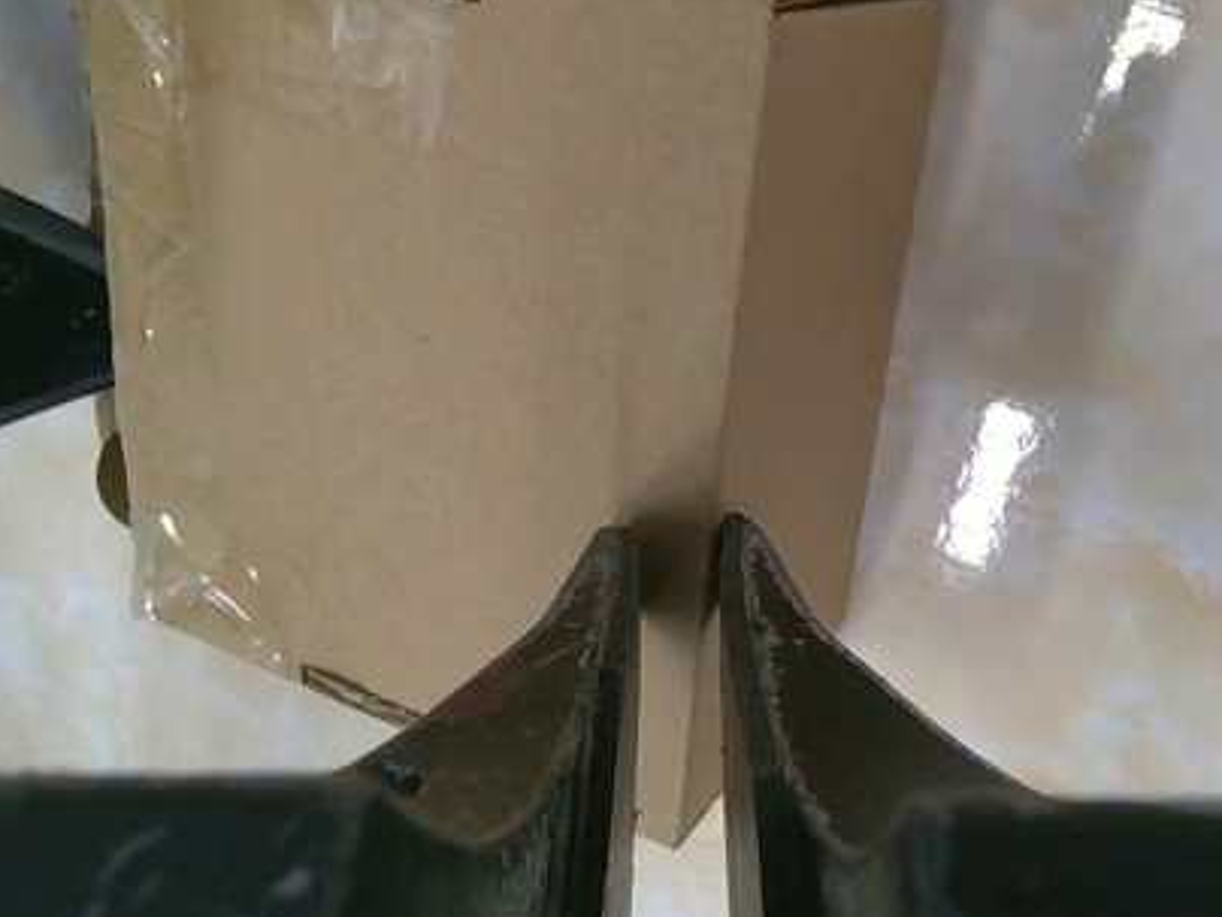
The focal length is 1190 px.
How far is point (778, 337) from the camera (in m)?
0.142
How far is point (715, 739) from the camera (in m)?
0.160
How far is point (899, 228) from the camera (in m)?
0.176
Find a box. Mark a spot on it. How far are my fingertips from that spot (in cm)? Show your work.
Where the fingertips would meet: at (690, 549), depth ≈ 14.9 cm
Box: at (509, 225), depth ≈ 13.8 cm
Forward = object depth - fingertip depth = 13.8 - 14.9 = -1.1 cm
Right of the fingertips ≈ -2.1 cm
Down from the fingertips ≈ -3.9 cm
Straight-line distance = √(forward² + right² + down²) = √((-1.1)² + (-2.1)² + (-3.9)²) = 4.6 cm
